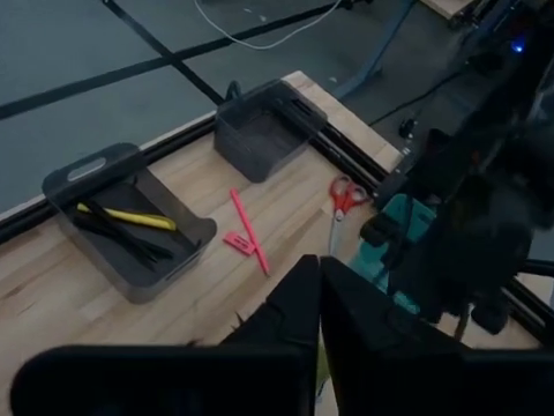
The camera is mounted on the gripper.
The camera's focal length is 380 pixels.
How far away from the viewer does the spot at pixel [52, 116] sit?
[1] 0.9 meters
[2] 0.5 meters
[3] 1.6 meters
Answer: [3]
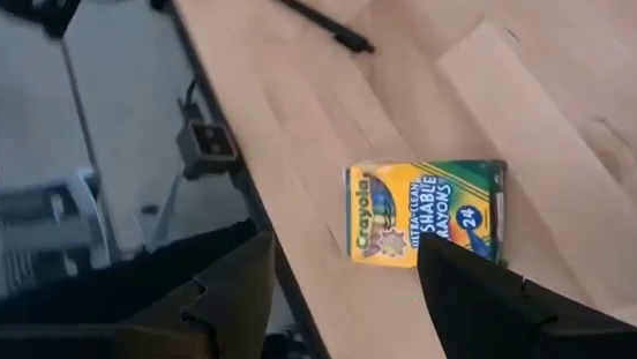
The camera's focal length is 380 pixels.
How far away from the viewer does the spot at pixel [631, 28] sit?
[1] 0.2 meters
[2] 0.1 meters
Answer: [1]
